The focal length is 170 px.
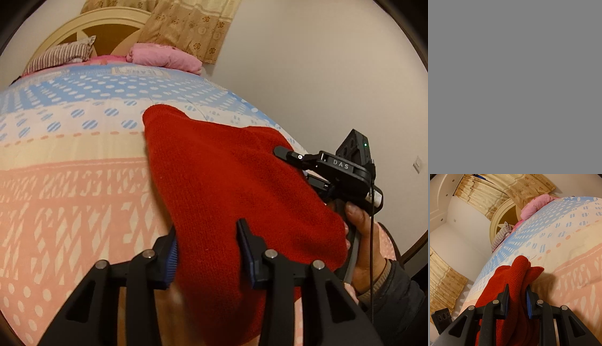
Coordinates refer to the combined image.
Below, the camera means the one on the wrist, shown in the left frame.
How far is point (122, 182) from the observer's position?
6.19 inches

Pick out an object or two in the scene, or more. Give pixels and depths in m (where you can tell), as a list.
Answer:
- cream headboard (107, 26)
- white wall (321, 80): 0.961 m
- red knit garment (227, 173)
- striped pillow (62, 55)
- folded pink quilt (163, 57): 0.833 m
- patterned bedspread (67, 186)

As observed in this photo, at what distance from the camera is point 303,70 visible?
106.9 cm

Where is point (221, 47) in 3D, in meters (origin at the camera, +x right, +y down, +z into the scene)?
(0.132, -1.459, 1.328)

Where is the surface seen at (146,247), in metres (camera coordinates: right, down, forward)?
(-0.050, 0.052, 0.118)

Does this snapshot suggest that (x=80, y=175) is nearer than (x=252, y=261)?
No

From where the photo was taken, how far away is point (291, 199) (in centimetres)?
16.2

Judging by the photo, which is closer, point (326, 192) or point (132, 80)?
point (326, 192)

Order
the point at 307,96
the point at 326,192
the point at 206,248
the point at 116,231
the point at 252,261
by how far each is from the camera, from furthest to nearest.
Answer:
the point at 307,96, the point at 326,192, the point at 116,231, the point at 206,248, the point at 252,261

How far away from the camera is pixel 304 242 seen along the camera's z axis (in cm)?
12.7

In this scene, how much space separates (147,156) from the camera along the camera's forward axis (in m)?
0.20

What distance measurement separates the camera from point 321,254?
0.13m

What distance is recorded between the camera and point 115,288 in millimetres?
56

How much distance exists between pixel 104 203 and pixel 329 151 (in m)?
1.46

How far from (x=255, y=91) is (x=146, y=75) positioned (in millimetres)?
1446

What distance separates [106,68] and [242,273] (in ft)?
3.16

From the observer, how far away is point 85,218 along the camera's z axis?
0.11m

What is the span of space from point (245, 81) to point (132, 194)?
81.00 inches
